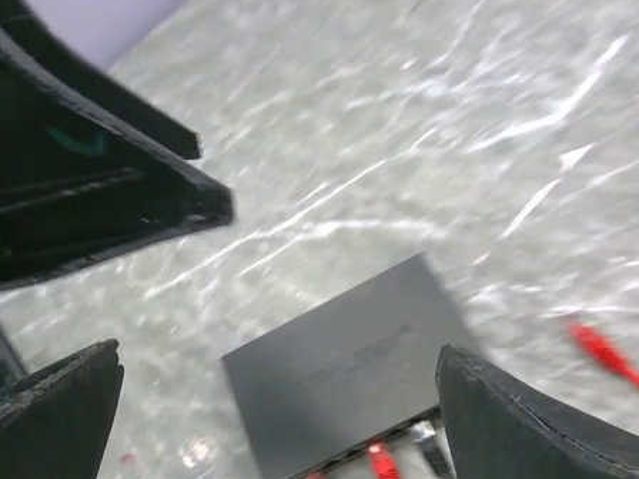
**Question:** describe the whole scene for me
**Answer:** The view looks down on a grey surface with white marble-like veins, with black gripper parts coming in from the left and the bottom corners. A flat dark grey box lies near the bottom centre, with small red and black pieces along its near edge. Another red piece lies off to the right, out of focus.

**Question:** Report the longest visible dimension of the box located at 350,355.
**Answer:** 15.7 cm.

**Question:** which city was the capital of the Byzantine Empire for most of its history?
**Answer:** Constantinople

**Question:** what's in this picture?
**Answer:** A dark grey rectangular box with red and black connector-like pieces at its near edge sits on a grey marbled surface, with black gripper parts in the foreground.

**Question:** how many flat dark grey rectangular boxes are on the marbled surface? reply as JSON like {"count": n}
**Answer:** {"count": 1}

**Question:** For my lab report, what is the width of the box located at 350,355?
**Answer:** 10.0 cm.

